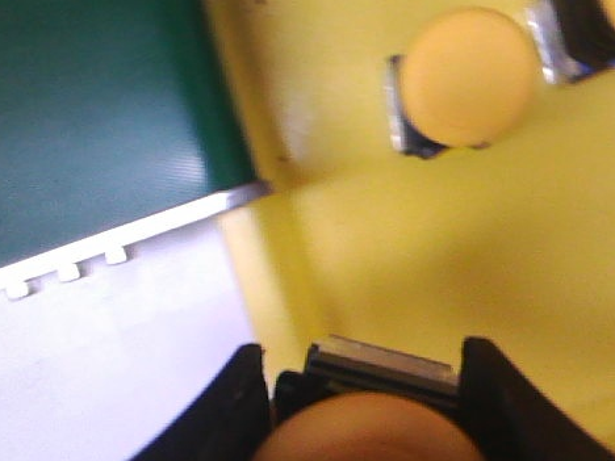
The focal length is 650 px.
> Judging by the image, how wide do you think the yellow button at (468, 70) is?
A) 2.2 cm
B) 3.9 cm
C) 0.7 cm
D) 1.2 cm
B) 3.9 cm
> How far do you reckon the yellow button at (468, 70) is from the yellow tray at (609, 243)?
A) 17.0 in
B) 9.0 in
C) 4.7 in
C) 4.7 in
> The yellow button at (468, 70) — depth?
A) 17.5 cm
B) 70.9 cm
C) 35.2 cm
A) 17.5 cm
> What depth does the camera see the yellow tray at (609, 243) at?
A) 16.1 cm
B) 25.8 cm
B) 25.8 cm
